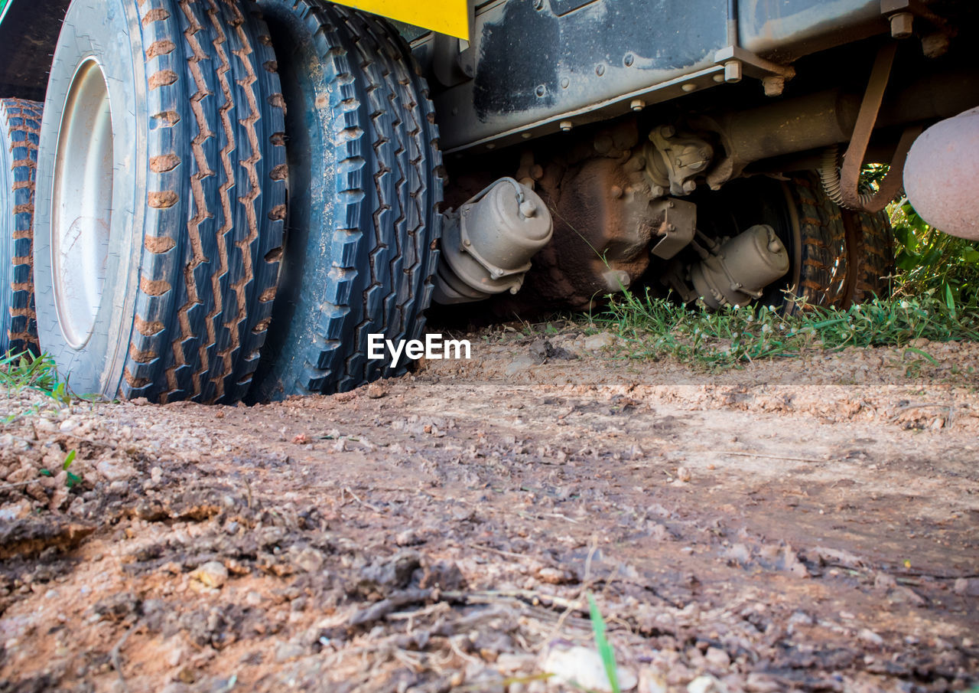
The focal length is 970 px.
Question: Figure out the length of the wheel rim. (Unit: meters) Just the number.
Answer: 0.54

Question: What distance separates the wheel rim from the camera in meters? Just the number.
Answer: 1.84

